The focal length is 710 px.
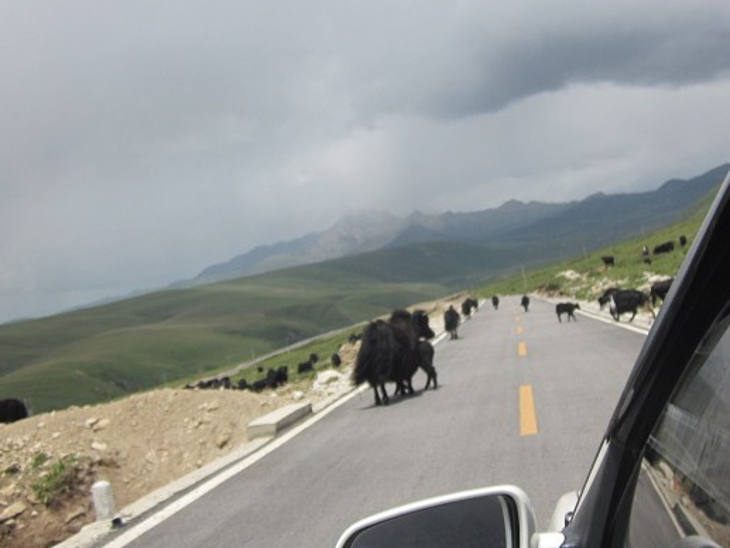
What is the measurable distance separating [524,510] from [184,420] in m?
12.1

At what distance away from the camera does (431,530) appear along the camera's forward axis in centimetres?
181

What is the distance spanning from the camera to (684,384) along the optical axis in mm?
1492

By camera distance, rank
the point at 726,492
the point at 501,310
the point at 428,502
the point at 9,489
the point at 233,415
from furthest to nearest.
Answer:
1. the point at 501,310
2. the point at 233,415
3. the point at 9,489
4. the point at 428,502
5. the point at 726,492

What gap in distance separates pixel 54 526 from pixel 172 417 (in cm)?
381

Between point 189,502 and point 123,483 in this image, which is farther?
point 123,483

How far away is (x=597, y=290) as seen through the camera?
3938cm

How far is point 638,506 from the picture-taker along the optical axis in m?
1.63

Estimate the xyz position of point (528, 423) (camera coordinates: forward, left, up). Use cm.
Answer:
(860, -201, -182)

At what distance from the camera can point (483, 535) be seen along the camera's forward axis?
172cm

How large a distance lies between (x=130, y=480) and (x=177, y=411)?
2238 mm

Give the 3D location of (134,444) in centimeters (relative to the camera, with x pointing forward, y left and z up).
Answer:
(1200, 370, -276)

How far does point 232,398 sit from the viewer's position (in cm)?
1418

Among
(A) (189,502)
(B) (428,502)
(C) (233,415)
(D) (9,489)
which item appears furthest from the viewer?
(C) (233,415)

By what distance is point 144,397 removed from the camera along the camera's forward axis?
1389cm

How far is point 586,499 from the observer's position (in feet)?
5.99

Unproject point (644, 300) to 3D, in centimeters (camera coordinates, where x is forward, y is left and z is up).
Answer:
(2209, -893, -84)

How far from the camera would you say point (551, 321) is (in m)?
26.7

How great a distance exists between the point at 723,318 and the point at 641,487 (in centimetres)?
51

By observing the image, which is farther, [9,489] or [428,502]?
[9,489]

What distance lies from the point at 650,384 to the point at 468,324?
34802mm

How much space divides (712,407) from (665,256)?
187ft
